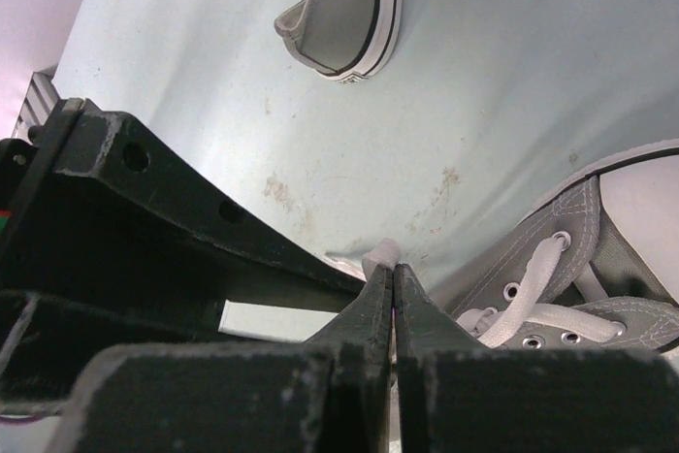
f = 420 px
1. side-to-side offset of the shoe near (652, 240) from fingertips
Right by 10.4 centimetres
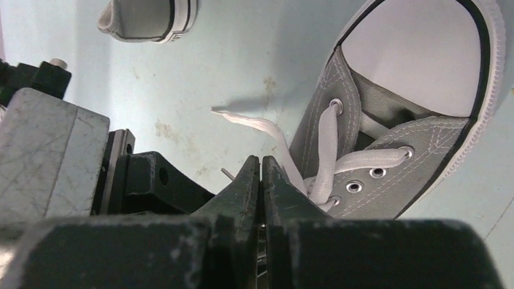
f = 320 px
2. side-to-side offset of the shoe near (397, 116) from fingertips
Right by 6.9 centimetres
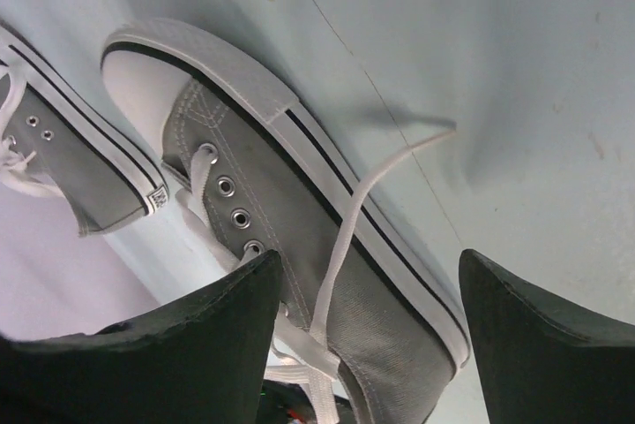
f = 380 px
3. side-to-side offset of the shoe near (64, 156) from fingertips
Left by 24.6 centimetres
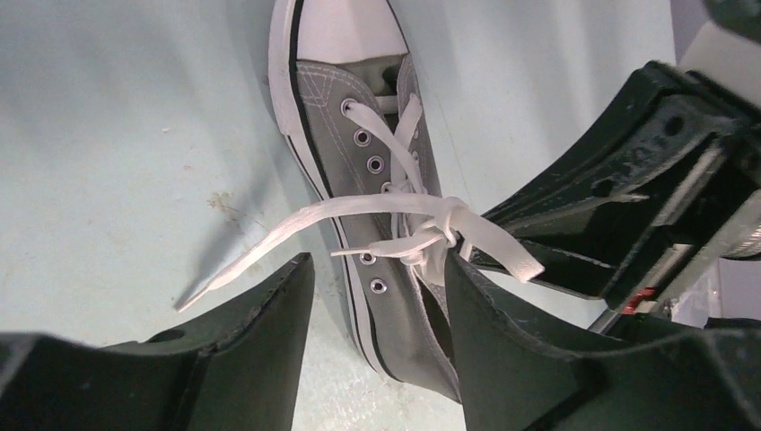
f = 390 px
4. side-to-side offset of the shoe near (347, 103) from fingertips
Left by 1.5 centimetres
